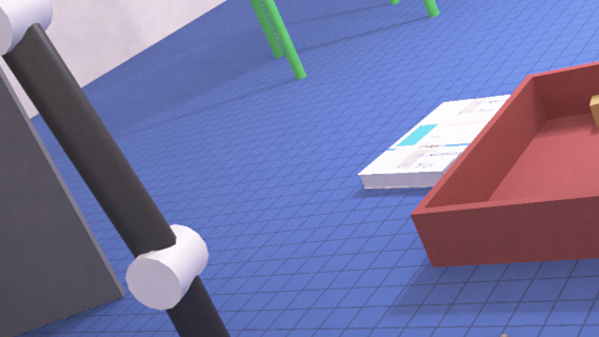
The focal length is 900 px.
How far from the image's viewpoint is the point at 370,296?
1089 millimetres

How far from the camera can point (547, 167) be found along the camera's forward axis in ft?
3.922

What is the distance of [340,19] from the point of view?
278.2cm

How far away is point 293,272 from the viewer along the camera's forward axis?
1244 millimetres

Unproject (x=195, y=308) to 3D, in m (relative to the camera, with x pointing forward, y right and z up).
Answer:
(0.946, -0.108, -0.145)

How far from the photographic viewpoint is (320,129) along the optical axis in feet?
5.928

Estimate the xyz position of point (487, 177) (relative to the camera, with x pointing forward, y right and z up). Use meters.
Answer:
(1.190, 0.251, -0.012)

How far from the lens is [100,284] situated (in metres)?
1.415

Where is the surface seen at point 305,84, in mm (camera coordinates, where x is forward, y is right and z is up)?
(2197, 16, 205)

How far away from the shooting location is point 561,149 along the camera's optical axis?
1231 mm

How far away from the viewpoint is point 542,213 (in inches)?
37.82

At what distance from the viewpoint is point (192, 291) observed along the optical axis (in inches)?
37.13
